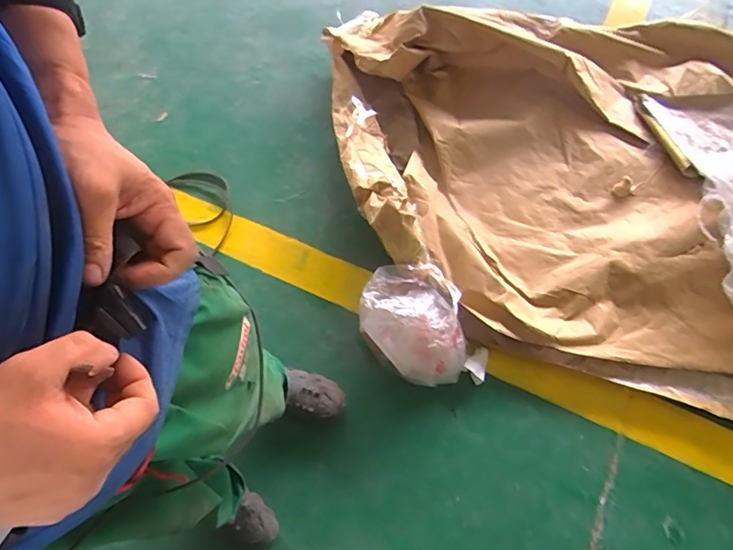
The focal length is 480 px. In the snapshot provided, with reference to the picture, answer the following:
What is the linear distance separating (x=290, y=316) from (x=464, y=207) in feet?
1.951

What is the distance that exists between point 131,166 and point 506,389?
1.089 metres

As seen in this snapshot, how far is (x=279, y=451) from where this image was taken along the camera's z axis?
1167 millimetres

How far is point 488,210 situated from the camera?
4.561ft

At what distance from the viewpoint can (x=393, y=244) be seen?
1.180 m

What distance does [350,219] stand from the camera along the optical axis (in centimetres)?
136.1

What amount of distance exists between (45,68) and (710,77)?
168.5 centimetres

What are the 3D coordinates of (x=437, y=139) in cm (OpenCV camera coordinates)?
(21.1, -40.5, 142.6)

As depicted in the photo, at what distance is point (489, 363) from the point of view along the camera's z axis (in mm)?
1233

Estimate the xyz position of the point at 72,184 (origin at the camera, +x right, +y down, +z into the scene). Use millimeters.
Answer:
(-182, -56, 296)

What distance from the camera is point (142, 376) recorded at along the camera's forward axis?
0.318 meters

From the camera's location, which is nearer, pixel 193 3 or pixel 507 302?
pixel 507 302

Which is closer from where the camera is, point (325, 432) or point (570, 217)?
point (325, 432)

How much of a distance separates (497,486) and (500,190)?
796 millimetres

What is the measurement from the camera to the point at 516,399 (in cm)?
120.2

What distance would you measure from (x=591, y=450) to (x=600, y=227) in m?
0.593

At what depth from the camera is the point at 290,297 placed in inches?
51.92

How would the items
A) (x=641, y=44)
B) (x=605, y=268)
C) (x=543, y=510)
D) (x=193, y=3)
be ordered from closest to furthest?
(x=543, y=510), (x=605, y=268), (x=641, y=44), (x=193, y=3)

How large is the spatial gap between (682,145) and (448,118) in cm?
68.2

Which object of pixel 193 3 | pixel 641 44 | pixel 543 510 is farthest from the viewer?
pixel 193 3

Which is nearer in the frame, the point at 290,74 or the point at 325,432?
the point at 325,432

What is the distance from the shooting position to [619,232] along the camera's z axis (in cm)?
131.5

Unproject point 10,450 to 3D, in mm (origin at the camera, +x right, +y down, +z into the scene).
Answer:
(-179, 88, 239)
